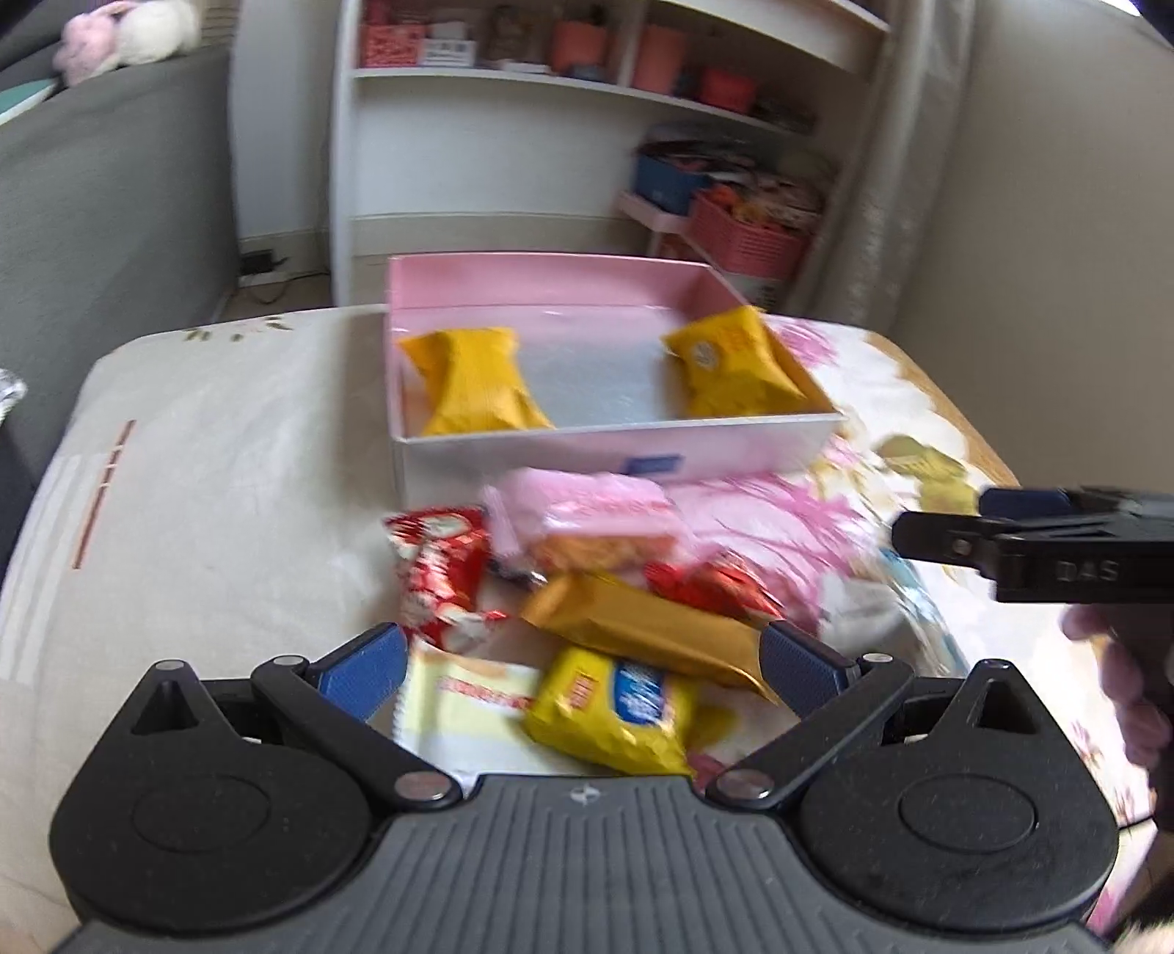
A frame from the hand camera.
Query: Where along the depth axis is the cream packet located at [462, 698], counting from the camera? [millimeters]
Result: It's 172 mm away.
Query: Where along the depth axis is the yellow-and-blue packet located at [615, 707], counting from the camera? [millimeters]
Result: It's 179 mm away.
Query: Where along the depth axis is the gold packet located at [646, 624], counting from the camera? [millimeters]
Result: It's 201 mm away.
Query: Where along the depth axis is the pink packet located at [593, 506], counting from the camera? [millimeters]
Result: It's 228 mm away.
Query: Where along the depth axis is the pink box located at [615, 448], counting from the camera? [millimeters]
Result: It's 259 mm away.
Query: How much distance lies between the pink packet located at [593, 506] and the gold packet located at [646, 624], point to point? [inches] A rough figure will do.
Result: roughly 2 in
